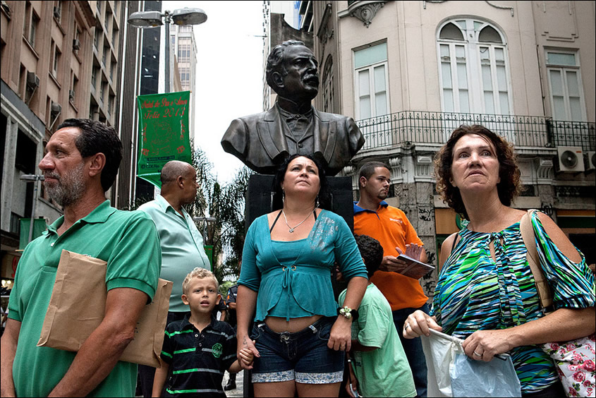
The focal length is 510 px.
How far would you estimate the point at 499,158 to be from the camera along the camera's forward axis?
2.64 m

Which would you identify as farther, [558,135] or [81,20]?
[81,20]

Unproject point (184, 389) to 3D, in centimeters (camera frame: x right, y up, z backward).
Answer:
(-78, -131, -353)

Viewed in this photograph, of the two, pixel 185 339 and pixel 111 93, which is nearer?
pixel 185 339

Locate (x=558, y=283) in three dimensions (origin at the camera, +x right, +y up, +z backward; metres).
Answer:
(1.06, -0.34, -2.08)

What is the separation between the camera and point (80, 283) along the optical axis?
2098 mm

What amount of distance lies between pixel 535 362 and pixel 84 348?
1842mm

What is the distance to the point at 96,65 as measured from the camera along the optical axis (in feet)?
117

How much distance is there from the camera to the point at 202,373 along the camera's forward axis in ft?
11.7

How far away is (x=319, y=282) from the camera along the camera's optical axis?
9.64 ft

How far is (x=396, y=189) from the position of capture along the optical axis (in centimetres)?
1664

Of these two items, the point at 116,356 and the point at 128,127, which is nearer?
the point at 116,356

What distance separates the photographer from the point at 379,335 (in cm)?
334

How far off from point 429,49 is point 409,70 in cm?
111

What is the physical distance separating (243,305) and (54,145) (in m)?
1.42

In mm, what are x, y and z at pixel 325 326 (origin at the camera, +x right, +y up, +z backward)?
(154, -712, -2881)

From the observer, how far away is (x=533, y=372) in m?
2.13

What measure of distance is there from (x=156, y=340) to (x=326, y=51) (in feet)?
66.7

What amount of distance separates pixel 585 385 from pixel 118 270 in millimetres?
1908

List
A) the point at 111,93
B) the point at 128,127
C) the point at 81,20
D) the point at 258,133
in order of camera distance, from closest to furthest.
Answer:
the point at 258,133 < the point at 81,20 < the point at 111,93 < the point at 128,127

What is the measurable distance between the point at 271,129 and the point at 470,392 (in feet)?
10.3

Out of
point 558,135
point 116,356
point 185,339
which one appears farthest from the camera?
point 558,135

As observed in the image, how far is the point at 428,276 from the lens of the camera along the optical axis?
14844 millimetres
